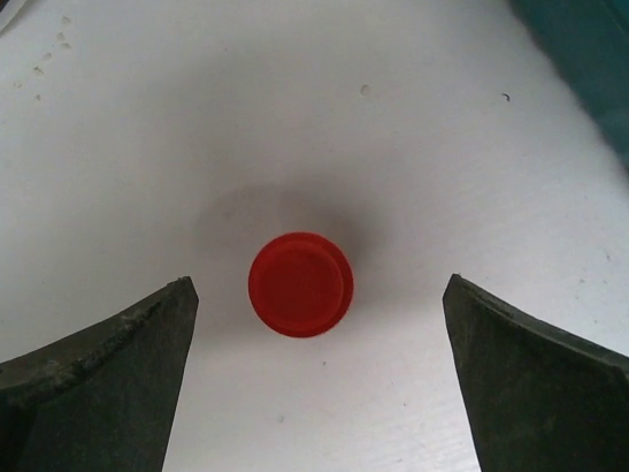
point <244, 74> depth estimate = 8 inches
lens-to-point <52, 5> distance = 8 inches
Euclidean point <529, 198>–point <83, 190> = 8 inches
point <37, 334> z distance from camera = 8 inches
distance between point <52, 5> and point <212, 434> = 8 inches
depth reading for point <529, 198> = 7 inches
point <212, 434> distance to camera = 8 inches
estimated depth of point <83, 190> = 8 inches
